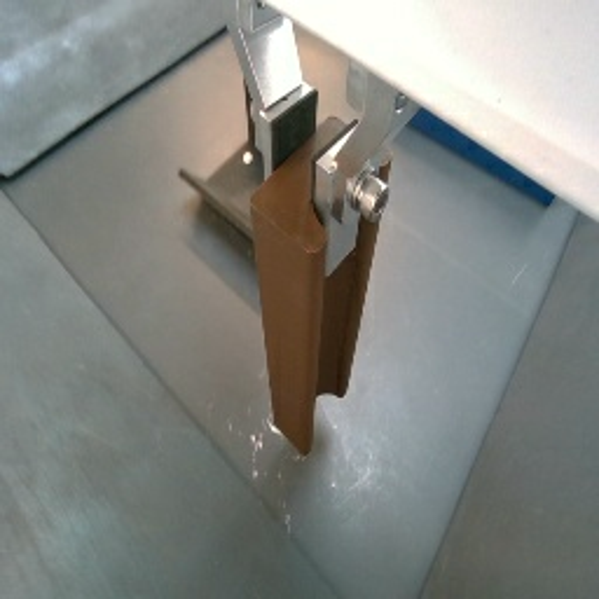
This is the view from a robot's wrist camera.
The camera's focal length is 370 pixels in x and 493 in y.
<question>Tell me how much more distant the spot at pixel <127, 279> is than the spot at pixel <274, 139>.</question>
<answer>around 8.7 inches</answer>
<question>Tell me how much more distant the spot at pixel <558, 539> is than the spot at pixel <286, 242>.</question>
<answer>around 3.1 inches</answer>
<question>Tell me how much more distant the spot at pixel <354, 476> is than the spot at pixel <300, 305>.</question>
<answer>around 5.2 inches</answer>
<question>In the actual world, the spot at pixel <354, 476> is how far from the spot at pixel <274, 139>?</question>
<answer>around 8.2 inches</answer>
